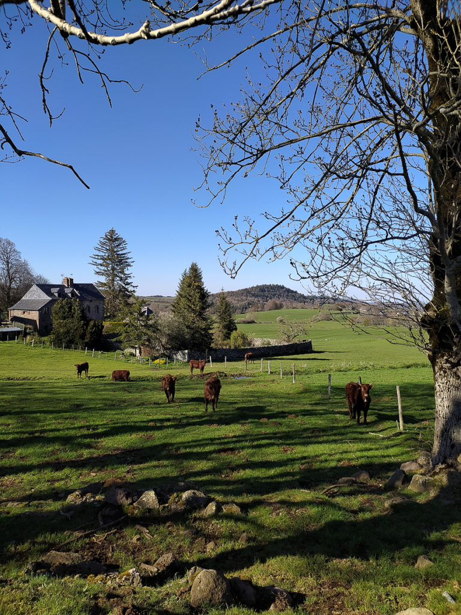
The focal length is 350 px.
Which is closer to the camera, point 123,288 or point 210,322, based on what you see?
point 210,322

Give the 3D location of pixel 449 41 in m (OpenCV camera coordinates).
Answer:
(4.19, -5.09, 6.68)

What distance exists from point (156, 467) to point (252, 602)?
5.36 meters

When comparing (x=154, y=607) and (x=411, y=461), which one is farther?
(x=411, y=461)

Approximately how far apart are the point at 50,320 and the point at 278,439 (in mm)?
59285

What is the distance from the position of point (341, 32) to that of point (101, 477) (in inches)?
382

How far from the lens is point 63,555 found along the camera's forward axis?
16.5ft

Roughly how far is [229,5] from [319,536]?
6.75m

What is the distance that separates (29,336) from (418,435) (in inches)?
2106

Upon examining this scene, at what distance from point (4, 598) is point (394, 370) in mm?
35097

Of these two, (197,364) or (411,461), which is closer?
(411,461)

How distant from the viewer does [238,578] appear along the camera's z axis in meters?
4.46

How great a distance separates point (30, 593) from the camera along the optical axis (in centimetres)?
378

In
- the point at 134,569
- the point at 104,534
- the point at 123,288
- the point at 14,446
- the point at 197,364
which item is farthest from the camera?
the point at 123,288

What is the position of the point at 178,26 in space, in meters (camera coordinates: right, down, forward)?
(-0.35, -1.88, 2.33)

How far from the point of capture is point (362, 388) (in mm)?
12867

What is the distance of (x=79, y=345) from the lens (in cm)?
4778

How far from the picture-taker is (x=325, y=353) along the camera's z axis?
183 ft

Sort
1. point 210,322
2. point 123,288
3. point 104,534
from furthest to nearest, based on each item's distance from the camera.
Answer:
1. point 123,288
2. point 210,322
3. point 104,534

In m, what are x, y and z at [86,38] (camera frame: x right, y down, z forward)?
(-1.01, -1.89, 2.45)

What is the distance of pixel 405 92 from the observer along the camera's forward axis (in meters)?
5.61

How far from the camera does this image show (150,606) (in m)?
3.97

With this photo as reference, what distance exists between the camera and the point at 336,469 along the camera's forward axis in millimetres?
8766
